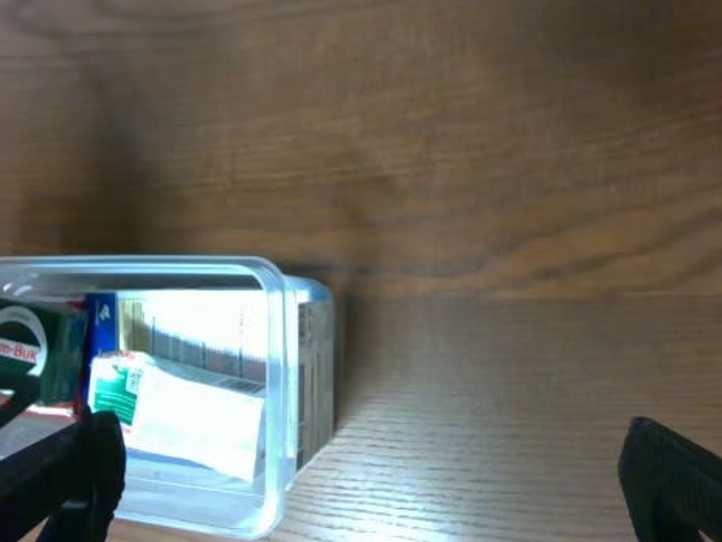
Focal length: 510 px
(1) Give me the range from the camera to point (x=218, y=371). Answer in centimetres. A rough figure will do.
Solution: The camera is 31cm from point (x=218, y=371).
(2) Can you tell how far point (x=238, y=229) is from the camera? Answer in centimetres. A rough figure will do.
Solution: Close to 35cm.
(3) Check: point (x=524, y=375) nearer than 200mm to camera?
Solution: Nope
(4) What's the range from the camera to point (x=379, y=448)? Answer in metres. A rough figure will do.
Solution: I'd estimate 0.31m.
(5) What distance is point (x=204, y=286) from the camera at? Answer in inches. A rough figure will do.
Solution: Around 13in.
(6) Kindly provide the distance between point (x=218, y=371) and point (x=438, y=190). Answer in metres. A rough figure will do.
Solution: ~0.18m
